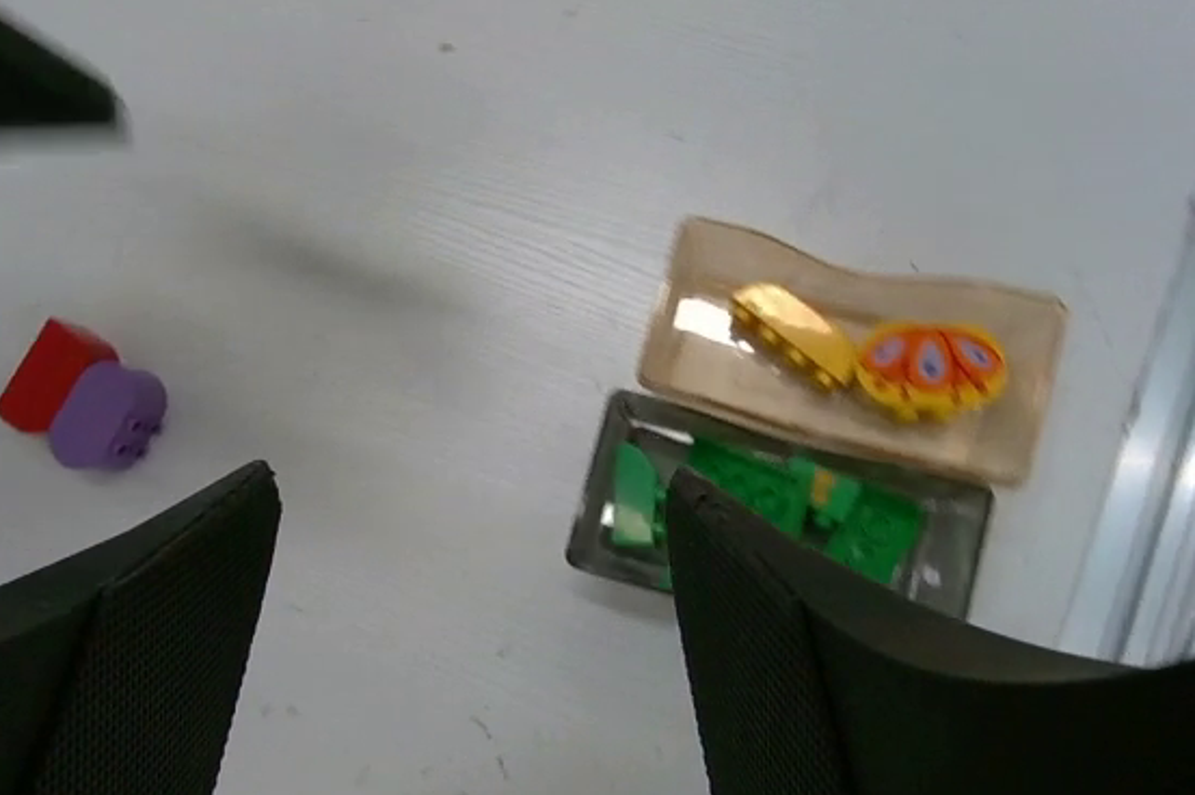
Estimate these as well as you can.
width (the purple lego at (106, 420)) (centimetres): 5.0
